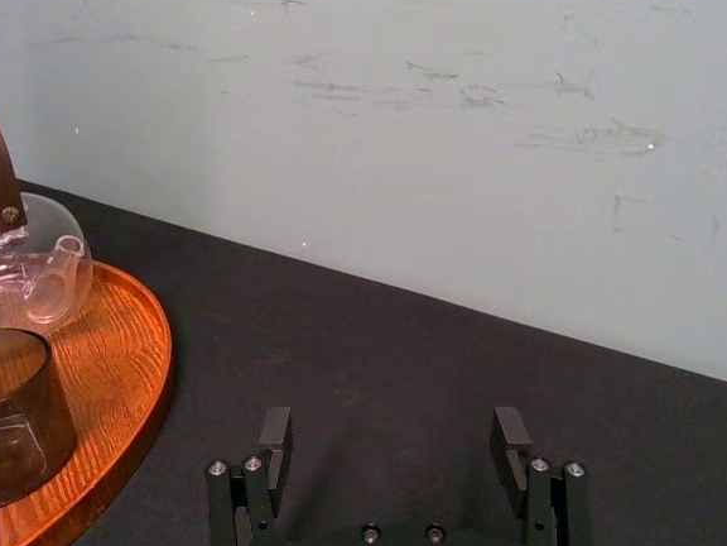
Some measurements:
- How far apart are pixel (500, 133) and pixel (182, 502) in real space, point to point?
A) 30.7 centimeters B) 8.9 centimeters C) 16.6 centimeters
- A
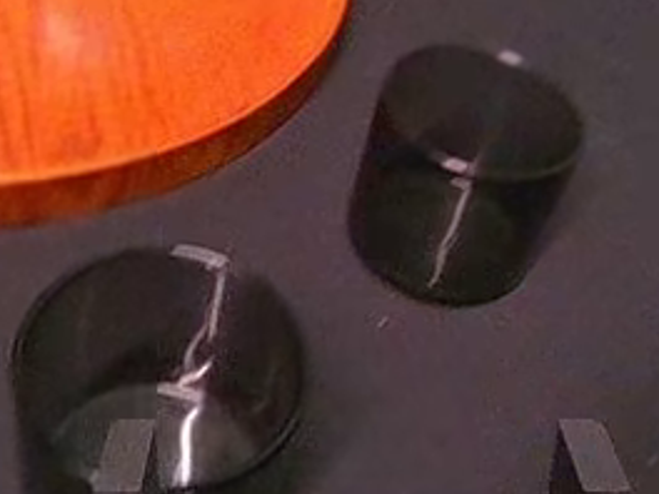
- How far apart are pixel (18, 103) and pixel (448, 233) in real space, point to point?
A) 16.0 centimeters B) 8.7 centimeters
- A
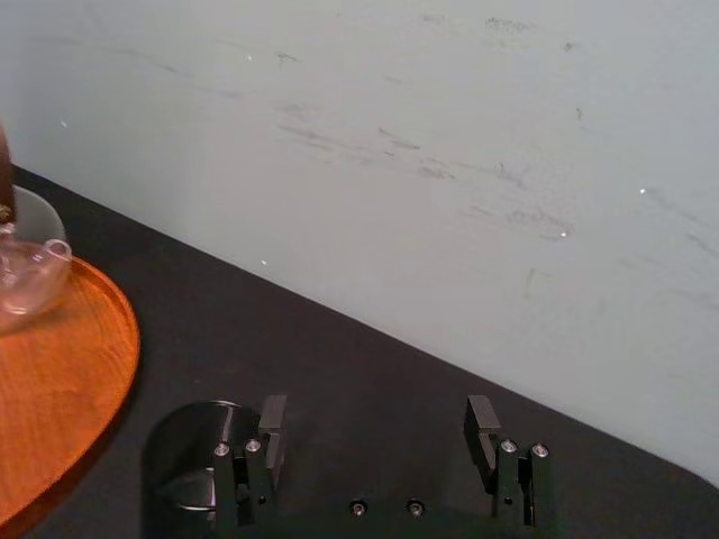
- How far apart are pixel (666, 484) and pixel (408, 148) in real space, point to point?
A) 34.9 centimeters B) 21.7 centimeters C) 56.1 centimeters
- A
